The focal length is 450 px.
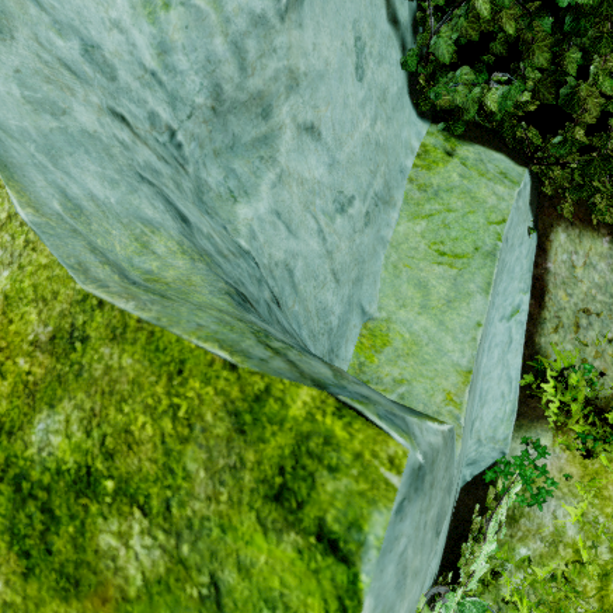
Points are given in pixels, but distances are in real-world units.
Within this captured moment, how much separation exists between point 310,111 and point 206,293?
1522mm

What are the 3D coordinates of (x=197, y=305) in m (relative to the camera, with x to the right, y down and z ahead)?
(-0.22, 0.00, 0.89)

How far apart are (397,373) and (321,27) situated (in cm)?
186

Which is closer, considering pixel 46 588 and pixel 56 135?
pixel 46 588

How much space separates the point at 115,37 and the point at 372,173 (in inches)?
63.2

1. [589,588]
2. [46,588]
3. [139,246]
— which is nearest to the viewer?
[46,588]

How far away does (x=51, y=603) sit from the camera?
23.2 inches

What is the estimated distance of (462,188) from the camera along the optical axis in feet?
10.8

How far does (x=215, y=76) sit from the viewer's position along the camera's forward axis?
185 centimetres

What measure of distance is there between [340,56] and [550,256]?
9.15ft

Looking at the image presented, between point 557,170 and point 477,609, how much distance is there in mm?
3260

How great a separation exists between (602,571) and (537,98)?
3.58m

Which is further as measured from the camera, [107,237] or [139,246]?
[139,246]

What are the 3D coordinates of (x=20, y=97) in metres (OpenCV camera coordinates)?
(-0.75, -0.54, 1.14)

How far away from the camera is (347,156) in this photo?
8.32 ft

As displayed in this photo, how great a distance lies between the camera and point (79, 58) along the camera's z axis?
1413 millimetres

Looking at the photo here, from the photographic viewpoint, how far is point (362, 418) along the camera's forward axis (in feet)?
1.99

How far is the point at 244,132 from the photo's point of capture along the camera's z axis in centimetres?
204

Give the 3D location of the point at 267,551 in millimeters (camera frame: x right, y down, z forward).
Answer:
(-53, 324, 569)

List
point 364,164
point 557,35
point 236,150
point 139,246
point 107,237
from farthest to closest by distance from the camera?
point 557,35 > point 364,164 > point 236,150 > point 139,246 > point 107,237

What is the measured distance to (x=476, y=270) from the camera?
3120 millimetres

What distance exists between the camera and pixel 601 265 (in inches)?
160

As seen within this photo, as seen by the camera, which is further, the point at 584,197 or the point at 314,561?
the point at 584,197
